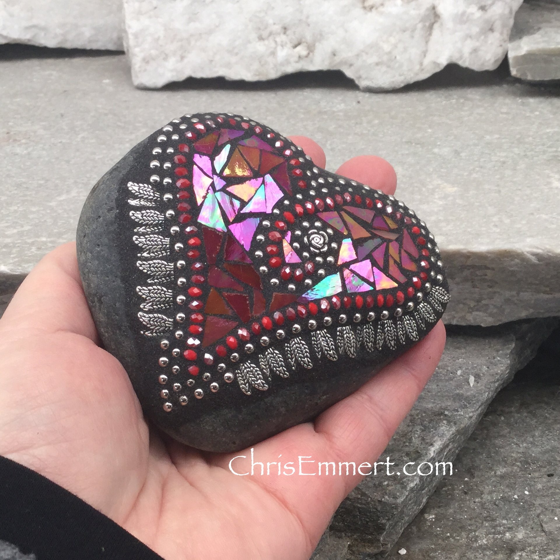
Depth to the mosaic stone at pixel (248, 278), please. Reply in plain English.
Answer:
The mosaic stone at pixel (248, 278) has a depth from the camera of 291mm.
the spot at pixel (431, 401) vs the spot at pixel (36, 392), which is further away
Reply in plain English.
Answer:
Out of the spot at pixel (431, 401) and the spot at pixel (36, 392), the one further from the camera is the spot at pixel (431, 401).
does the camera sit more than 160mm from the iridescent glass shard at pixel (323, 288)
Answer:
Yes.
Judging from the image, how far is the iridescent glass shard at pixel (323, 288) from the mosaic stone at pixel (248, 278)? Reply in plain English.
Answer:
Taking depth into account, the iridescent glass shard at pixel (323, 288) and the mosaic stone at pixel (248, 278) are 23mm apart.
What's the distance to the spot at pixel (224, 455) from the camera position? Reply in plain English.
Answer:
The spot at pixel (224, 455) lies at roughly 301mm from the camera.
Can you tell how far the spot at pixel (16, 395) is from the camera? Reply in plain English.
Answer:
The camera is separated from the spot at pixel (16, 395) by 266mm.
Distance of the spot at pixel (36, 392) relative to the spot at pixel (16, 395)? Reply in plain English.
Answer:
Measured in 3D, the distance from the spot at pixel (16, 395) to the spot at pixel (36, 392) is 5mm.
